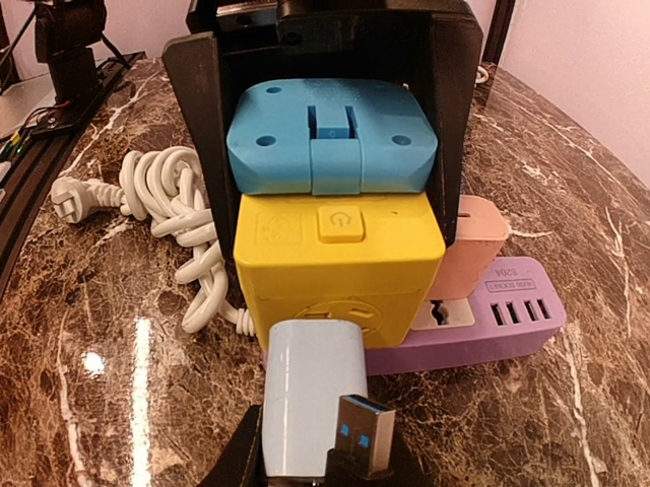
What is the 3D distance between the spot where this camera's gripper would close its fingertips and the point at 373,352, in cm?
5.5

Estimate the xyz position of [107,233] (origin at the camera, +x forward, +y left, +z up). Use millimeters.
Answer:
(211, 143, 7)

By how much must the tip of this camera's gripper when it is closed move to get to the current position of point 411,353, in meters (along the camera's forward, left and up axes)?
(0.052, -0.042, 0.004)

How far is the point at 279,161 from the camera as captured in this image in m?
0.10

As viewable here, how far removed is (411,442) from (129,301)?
164 mm

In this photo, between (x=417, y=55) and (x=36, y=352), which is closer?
(x=417, y=55)

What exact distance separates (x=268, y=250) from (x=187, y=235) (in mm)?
91

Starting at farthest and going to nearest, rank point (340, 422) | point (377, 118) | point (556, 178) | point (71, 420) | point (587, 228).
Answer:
point (556, 178) → point (587, 228) → point (71, 420) → point (377, 118) → point (340, 422)

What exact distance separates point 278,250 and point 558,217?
0.914ft

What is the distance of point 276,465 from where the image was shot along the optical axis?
0.213 feet

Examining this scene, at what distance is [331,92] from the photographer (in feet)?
0.37

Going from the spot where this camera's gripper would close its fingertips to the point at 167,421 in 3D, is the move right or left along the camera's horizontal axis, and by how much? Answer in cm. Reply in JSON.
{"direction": "left", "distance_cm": 6.8}

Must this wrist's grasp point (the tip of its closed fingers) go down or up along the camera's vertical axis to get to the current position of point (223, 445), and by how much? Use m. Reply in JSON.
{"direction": "down", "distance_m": 0.036}

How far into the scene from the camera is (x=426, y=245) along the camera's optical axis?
0.303 feet

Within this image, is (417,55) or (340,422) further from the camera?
(417,55)

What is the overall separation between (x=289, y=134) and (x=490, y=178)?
0.25 meters

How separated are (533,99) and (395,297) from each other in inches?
22.57

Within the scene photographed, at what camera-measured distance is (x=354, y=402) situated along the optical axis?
0.200ft

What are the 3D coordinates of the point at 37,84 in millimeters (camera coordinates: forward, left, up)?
(431, 490, 281)

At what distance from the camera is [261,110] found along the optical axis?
10.8 centimetres

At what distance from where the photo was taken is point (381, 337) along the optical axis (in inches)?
4.63

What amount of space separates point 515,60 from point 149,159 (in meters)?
0.74

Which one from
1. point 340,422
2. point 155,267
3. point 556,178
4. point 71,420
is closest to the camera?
point 340,422

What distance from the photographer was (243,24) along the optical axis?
11.3 centimetres

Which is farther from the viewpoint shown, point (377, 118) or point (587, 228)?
point (587, 228)

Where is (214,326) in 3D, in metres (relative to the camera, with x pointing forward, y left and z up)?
(0.172, 0.052, -0.042)

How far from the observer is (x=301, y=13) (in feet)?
0.32
